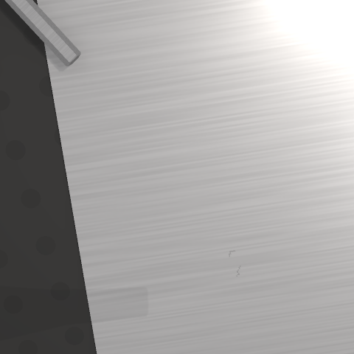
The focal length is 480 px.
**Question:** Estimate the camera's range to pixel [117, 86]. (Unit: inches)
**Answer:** Maybe 6.0 in.

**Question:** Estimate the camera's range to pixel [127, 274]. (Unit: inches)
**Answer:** Maybe 6.3 in.

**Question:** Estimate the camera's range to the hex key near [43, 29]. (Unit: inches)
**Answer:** Maybe 5.6 in.

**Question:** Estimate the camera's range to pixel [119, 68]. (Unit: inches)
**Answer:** Maybe 6.0 in.

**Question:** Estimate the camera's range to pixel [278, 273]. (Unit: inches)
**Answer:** Maybe 6.6 in.

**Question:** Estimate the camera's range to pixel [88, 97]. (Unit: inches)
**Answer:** Maybe 6.0 in.

